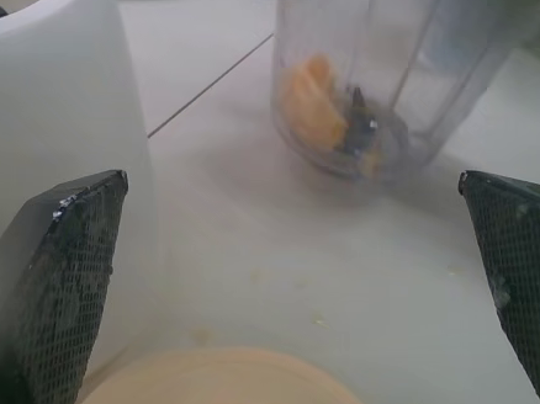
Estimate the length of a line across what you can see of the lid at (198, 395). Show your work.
Physical span: about 9.8 cm
Opposite edges: (90, 395), (354, 395)
Span in the image = 354 - 90 = 264 px
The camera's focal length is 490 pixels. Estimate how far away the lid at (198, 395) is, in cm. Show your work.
Depth = focal length * physical span / span in the image = 490 * 9.8 / 264 = 18.2 cm
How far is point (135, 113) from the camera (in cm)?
17.2
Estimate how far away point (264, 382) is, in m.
0.18
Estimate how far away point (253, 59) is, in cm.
40.3
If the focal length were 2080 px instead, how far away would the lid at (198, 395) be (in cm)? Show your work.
Depth = focal length * physical span / span in the image = 2080 * 9.8 / 264 = 77.2 cm
